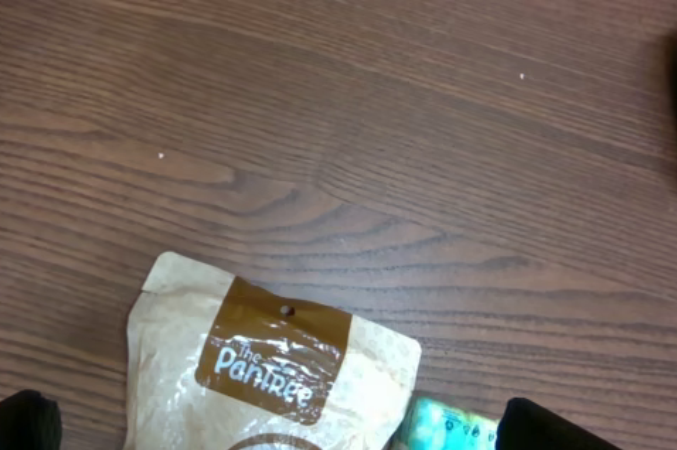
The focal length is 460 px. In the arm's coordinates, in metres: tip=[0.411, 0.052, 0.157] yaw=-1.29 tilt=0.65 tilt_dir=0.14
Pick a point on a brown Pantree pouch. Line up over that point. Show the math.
Brown Pantree pouch: at (271, 379)
Spot straight below the gripper: (244, 373)
Gap right in the picture ≈ 0.014 m
Gap up in the picture ≈ -0.003 m
Picture right, in the arm's axes = (cos(yaw), sin(yaw)) = (cos(-1.29), sin(-1.29)) = (0.277, -0.961)
Picture up, in the arm's axes = (-sin(yaw), cos(yaw)) = (0.961, 0.277)
Move = gap right * picture right + gap up * picture up = 0.014 * (0.277, -0.961) + (-0.003) * (0.961, 0.277) = (0.001, -0.014) m
Target = tip + move = (0.411, 0.052) + (0.001, -0.014) = (0.412, 0.038) m
Length of the move = sqrt(0.001^2 + (-0.014)^2) = 0.014 m
Already lined up (within 0.02 m)? 0.014 < 0.02, so yes
